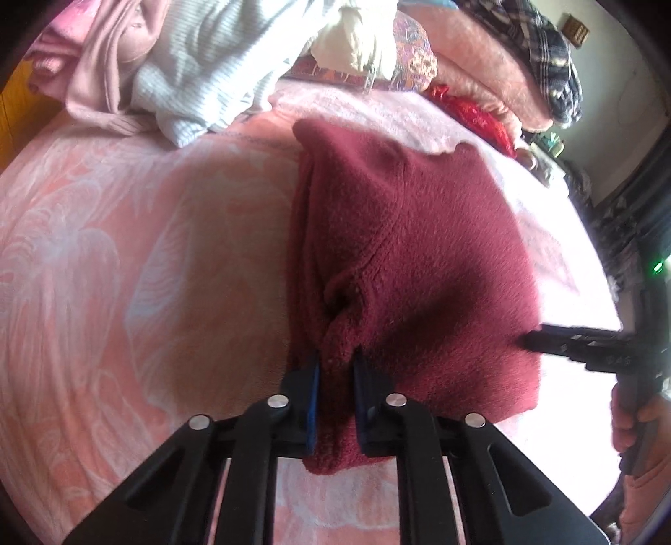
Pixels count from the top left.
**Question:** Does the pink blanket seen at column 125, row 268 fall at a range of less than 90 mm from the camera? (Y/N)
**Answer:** N

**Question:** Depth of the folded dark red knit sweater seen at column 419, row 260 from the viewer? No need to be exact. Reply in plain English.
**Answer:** Roughly 148 mm.

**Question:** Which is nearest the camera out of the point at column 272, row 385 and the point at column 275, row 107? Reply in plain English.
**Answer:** the point at column 272, row 385

